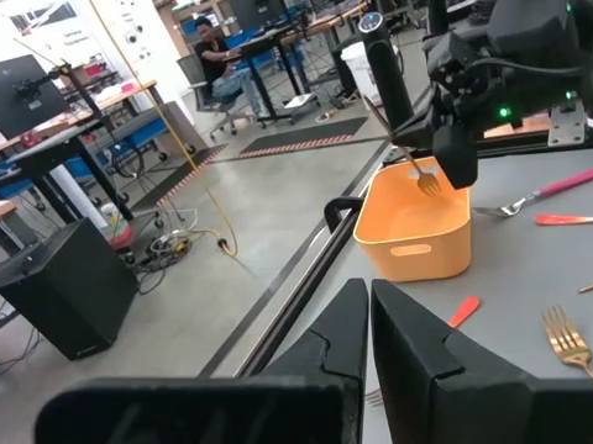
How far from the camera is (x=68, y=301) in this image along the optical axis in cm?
212.4

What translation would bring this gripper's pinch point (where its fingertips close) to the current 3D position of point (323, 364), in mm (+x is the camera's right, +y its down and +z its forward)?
(-16, 2, -47)

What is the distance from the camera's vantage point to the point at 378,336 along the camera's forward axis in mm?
89

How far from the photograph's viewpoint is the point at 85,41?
16.907ft

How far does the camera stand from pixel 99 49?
5222mm

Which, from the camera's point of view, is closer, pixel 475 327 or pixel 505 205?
pixel 475 327

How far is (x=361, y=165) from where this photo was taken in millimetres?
3034

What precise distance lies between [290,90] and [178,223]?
9.147ft

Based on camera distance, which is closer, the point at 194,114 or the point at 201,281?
the point at 201,281

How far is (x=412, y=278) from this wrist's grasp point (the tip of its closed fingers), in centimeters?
39.8

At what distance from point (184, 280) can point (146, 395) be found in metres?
2.681

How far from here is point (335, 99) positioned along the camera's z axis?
15.585 feet

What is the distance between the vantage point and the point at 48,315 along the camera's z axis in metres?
2.154

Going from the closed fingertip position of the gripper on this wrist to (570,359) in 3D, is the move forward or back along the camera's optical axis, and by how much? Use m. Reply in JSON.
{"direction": "forward", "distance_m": 0.222}

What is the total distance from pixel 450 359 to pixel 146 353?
2299 millimetres

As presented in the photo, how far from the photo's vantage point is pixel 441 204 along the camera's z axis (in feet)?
1.982

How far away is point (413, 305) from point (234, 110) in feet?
18.188

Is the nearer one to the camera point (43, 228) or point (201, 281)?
point (201, 281)

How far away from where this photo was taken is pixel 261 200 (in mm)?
3216

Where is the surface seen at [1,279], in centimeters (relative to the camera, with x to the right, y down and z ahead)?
(-150.2, 29.5, 217.1)

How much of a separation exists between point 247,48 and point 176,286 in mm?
2932

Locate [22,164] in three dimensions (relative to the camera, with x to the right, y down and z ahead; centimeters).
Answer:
(-179.6, -37.9, 279.1)

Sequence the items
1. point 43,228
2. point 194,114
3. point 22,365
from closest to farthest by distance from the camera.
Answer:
point 22,365, point 43,228, point 194,114

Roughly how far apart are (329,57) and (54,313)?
4625 mm

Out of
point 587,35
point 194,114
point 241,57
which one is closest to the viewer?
point 587,35

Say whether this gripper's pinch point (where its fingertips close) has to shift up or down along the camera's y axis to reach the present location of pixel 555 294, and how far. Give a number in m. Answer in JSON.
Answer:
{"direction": "down", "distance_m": 0.056}

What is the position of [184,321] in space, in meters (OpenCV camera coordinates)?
(-0.601, 0.540, 2.226)
